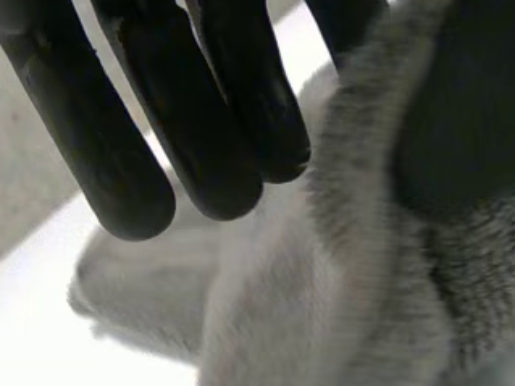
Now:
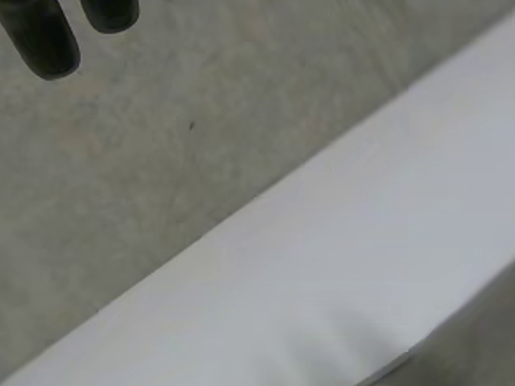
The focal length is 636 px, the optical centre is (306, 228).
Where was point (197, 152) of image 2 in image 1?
[24, 143]
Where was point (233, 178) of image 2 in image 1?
[65, 165]
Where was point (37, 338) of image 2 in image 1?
out of view
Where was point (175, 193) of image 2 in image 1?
[6, 185]
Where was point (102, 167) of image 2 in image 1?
out of view
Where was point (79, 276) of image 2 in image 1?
out of view
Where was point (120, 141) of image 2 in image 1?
out of view
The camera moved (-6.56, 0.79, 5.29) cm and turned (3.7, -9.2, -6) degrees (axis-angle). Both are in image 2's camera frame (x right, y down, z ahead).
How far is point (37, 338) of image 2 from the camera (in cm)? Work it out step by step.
Same point in image 1: out of view, so can't triangulate
Estimated depth ~ 65.2 cm
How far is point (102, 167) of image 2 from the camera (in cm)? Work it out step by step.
Same point in image 1: out of view, so can't triangulate
Estimated depth ~ 63.0 cm
